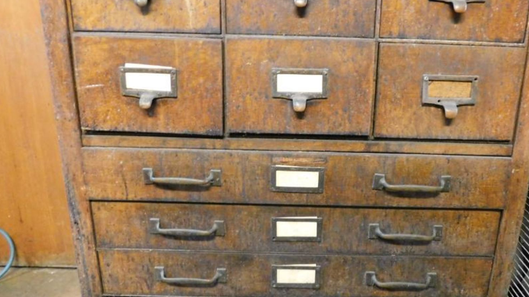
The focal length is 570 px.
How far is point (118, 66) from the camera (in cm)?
73.5
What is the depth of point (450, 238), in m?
0.81
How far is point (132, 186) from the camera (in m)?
0.78
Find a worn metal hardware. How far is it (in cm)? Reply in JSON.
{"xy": [411, 187], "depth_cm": 77.0}
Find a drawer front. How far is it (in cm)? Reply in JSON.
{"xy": [297, 178], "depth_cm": 77.6}
